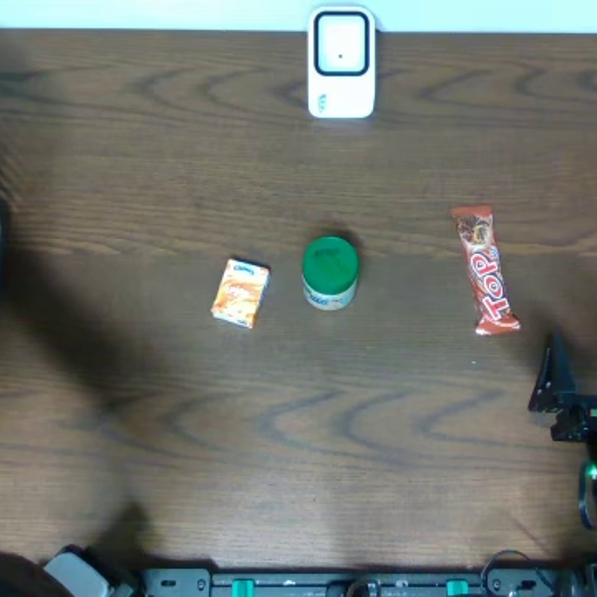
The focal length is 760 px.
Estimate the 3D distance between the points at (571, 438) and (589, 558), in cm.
11.0
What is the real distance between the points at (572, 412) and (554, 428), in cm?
4.1
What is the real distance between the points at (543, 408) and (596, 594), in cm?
16.6
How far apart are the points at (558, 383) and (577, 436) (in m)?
0.071
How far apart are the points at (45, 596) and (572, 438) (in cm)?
50.2
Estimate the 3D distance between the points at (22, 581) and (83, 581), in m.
0.229
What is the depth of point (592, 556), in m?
0.711
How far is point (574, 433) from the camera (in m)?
0.720
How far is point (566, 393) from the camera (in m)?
0.691
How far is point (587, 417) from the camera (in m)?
0.686
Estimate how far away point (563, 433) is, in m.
0.720
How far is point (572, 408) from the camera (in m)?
0.703
